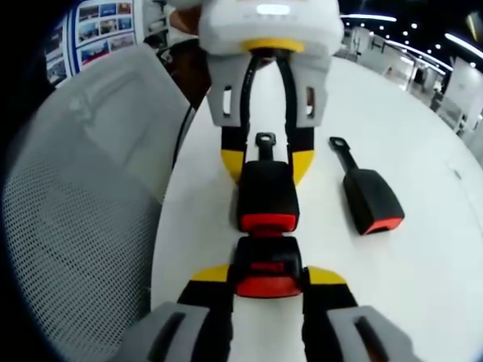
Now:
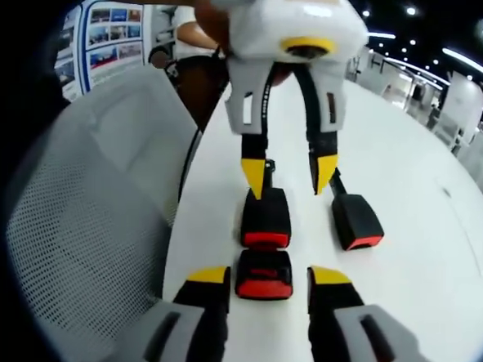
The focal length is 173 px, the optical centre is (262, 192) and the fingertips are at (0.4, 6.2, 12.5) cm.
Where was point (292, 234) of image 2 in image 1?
[301, 215]
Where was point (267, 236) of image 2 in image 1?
[270, 218]
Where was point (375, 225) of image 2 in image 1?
[394, 206]
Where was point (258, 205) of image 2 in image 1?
[257, 181]
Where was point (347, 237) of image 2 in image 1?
[364, 219]
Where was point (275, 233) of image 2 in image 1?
[280, 214]
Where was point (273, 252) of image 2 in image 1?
[278, 239]
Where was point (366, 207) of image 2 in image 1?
[382, 185]
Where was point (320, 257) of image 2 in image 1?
[333, 243]
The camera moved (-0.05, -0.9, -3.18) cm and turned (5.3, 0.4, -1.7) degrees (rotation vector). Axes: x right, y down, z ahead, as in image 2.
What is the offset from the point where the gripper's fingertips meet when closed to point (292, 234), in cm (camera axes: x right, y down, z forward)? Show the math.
Same point in image 1: (301, 215)
Lens distortion: small
With the camera's turn undone = (301, 215) rotated by (-5.3, -0.4, 1.7) degrees = (299, 233)
Disparity in x = 299 − 292 = 7 px, too small to triangulate
Depth by eye ≈ 19.4 cm
Right of the camera ≈ 3.6 cm
Down from the camera ≈ 4.9 cm
From the fingertips = (right, down, depth) − fingertips = (3.6, 4.9, 19.4) − (0.4, 6.2, 12.5) = (3.2, -1.3, 6.9) cm
If I closed now, would that point be between the fingertips? no
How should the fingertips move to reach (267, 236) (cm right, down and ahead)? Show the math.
Same point in image 1: (270, 218)
Lens distortion: small
With the camera's turn undone = (270, 218) rotated by (-5.3, -0.4, 1.7) degrees = (268, 235)
Disparity in x = 268 − 267 = 1 px, too small to triangulate
Depth by eye ≈ 16.2 cm
Right of the camera = (x − centre x) × depth ÷ focal length = (267 − 262) × 16.2 ÷ 173 = 0.5 cm
Down from the camera = (y − centre y) × depth ÷ focal length = (236 − 192) × 16.2 ÷ 173 = 4.1 cm
From the fingertips = (right, down, depth) − fingertips = (0.5, 4.1, 16.2) − (0.4, 6.2, 12.5) = (0.1, -2.1, 3.7) cm
If I closed now, would that point be between the fingertips? no
